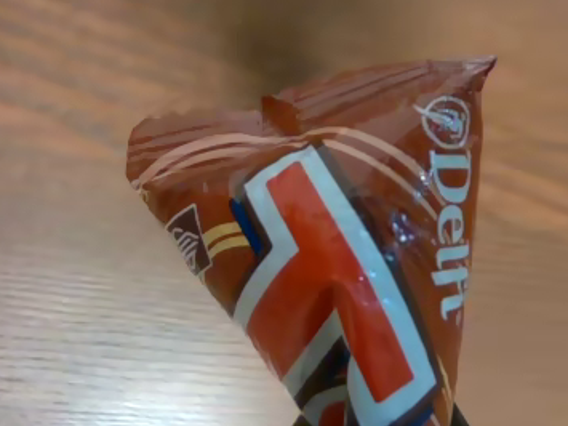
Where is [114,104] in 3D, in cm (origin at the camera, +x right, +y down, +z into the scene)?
(-7.3, -4.8, 24.4)

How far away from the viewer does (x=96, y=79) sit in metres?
0.242

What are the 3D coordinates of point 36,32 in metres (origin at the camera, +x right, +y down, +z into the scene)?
(-0.103, -0.076, 0.238)

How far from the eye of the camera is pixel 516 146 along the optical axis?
0.920 feet

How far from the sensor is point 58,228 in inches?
9.53

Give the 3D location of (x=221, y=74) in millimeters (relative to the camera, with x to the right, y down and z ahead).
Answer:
(-28, -65, 251)

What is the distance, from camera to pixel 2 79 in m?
0.236

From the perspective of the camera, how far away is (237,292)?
0.079m

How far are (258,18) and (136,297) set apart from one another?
5.57 inches

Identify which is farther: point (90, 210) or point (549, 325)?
point (549, 325)

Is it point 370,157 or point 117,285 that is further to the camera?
point 117,285

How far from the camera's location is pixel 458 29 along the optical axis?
0.892 ft

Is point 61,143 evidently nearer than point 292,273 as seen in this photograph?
No

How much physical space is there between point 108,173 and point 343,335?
0.645 feet

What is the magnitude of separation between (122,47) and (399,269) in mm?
209

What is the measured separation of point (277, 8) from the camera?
255mm

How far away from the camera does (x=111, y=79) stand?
0.243m

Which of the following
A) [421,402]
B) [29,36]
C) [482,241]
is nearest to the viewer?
[421,402]

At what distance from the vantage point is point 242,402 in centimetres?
25.8

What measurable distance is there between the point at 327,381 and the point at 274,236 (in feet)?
0.070

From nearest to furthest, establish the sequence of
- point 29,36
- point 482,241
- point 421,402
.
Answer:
point 421,402
point 29,36
point 482,241

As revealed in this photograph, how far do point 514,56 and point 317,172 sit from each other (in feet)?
0.831
